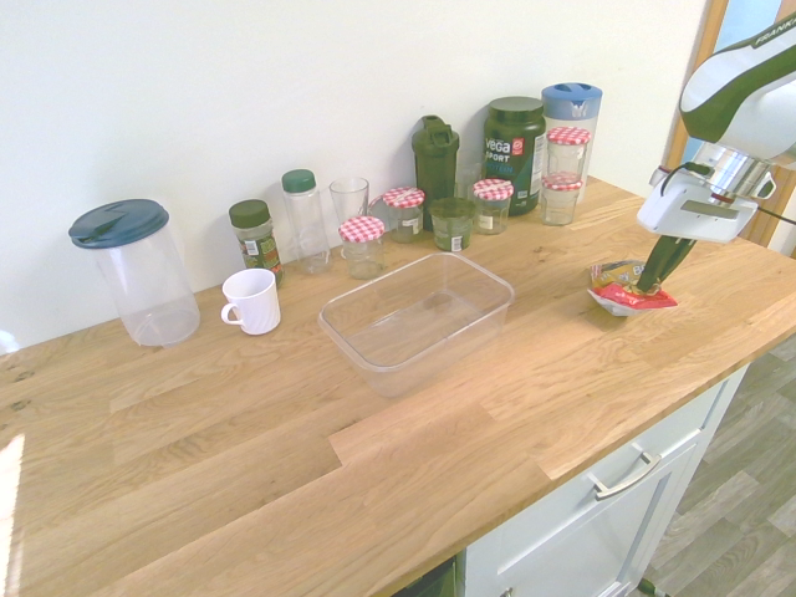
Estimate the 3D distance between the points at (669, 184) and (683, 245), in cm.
13.3
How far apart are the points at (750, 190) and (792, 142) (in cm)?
12.4
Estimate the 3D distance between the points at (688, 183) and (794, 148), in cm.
11.3
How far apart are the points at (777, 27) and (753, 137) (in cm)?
10.9
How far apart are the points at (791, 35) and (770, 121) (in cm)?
9.5
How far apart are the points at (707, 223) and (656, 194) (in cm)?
10.4
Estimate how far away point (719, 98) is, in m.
0.513
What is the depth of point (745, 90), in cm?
48.9
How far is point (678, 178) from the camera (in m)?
0.631
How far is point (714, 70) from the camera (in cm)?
52.3
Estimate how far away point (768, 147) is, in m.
0.537
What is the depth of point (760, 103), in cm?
50.5
